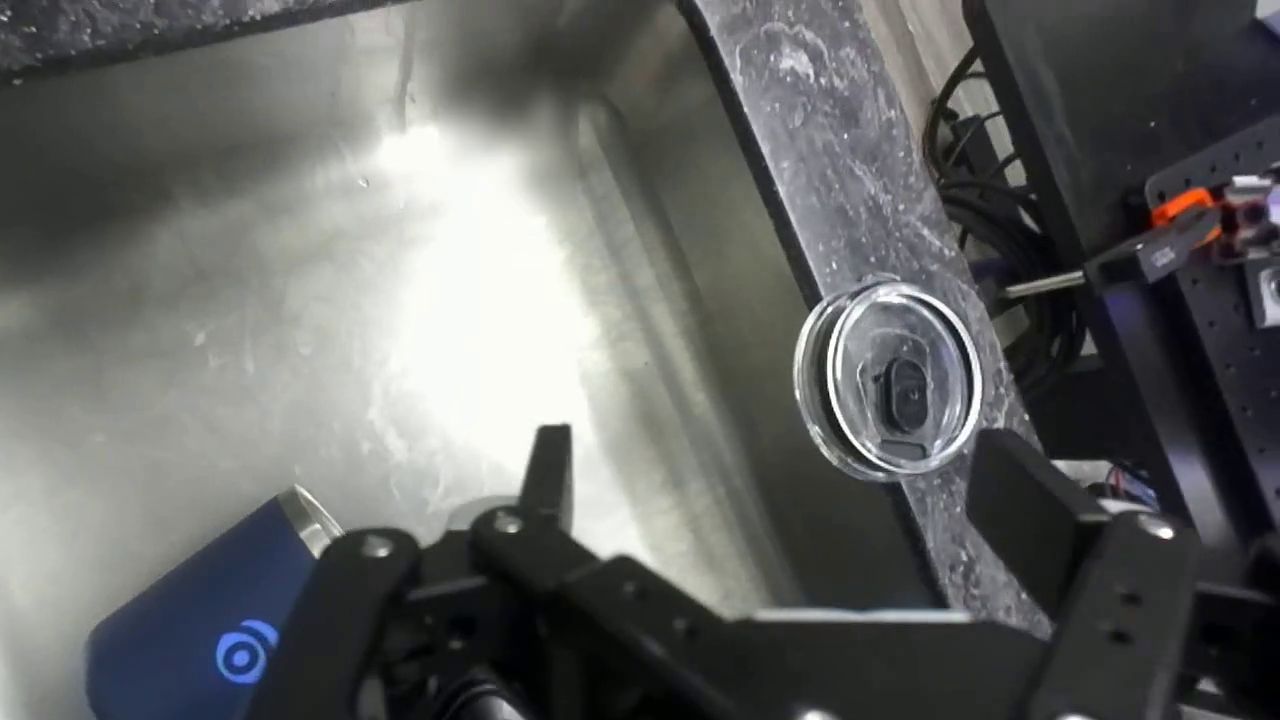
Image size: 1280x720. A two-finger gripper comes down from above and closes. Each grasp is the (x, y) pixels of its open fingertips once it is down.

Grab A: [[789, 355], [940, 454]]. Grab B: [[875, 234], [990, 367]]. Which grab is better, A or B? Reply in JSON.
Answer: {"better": "A", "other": "slips"}

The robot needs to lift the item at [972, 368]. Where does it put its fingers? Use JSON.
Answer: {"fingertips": [[859, 258], [967, 415]]}

